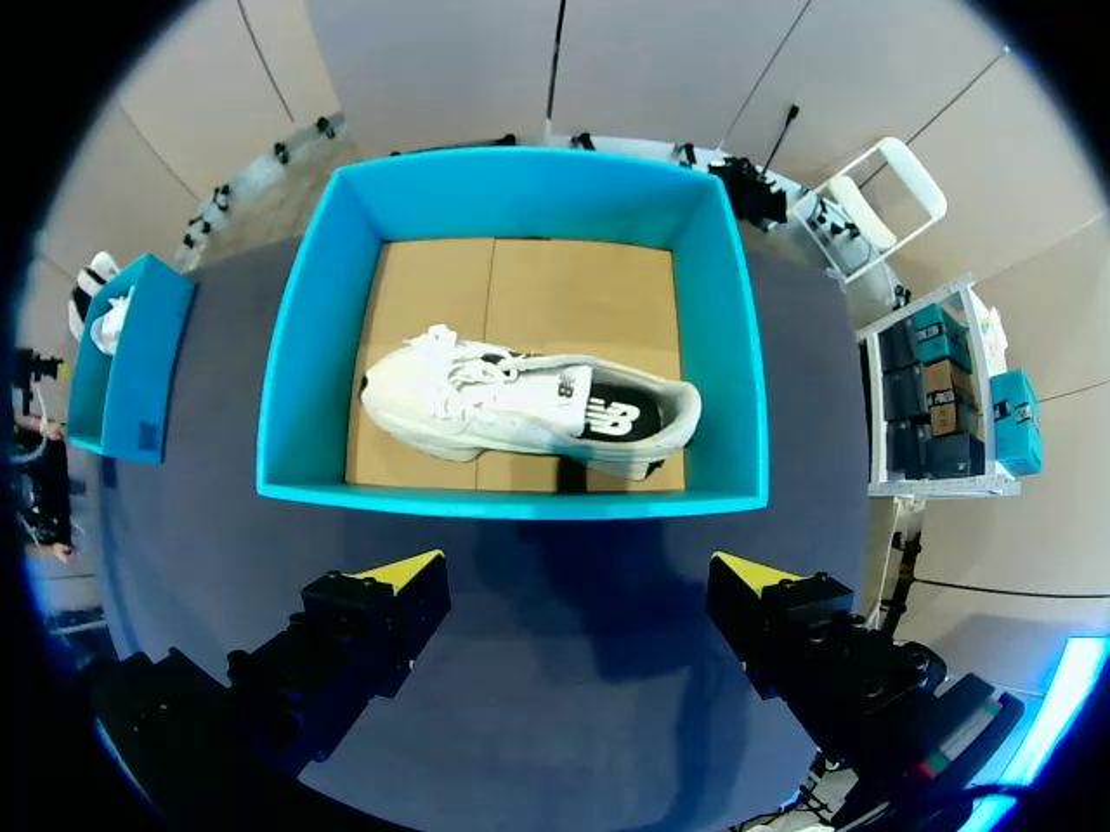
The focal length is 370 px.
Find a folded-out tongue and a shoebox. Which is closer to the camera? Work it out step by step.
Folded-out tongue: at (552, 397), depth ~ 25.7 cm
Shoebox: at (472, 207), depth ~ 32.0 cm
Comparison: 25.7 < 32.0
Closer: folded-out tongue
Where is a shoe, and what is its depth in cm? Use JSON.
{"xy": [453, 397], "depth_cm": 26.4}
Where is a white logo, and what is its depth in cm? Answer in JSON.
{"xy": [611, 420], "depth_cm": 32.0}
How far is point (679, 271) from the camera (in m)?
0.384
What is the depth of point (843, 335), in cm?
43.7
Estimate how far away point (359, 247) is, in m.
0.304
